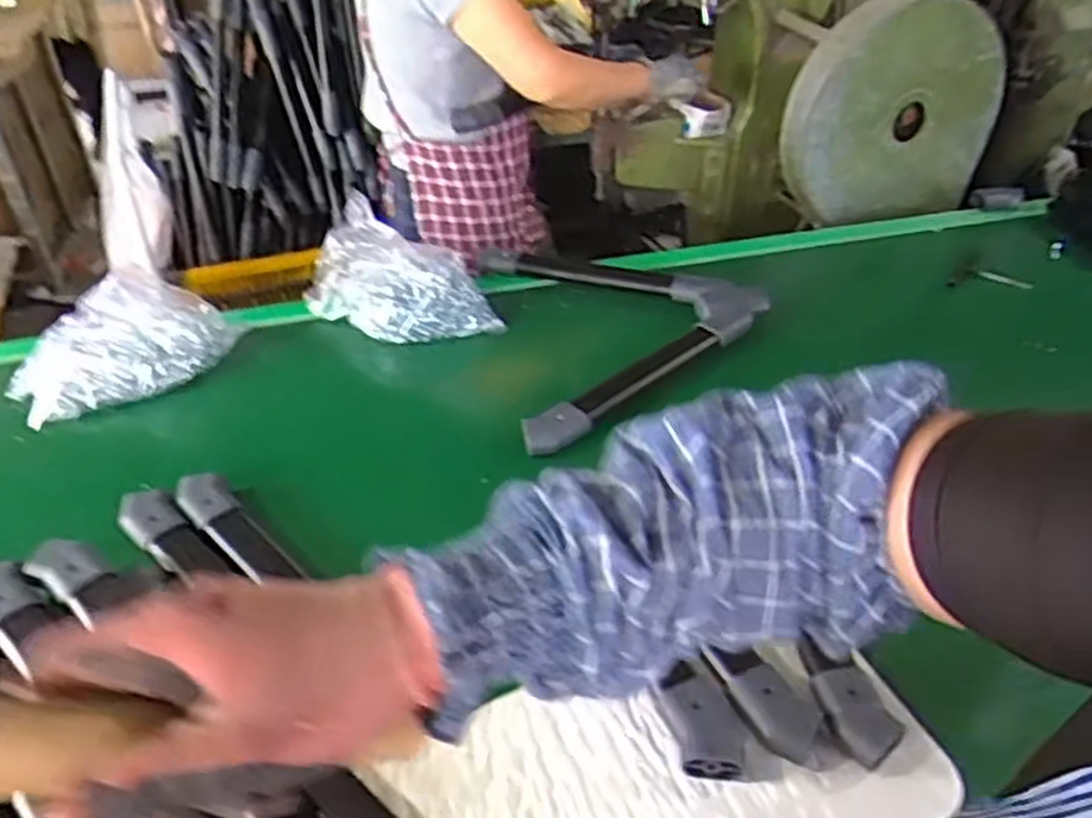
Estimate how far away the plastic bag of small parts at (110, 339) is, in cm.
112.8
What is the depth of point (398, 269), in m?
1.160
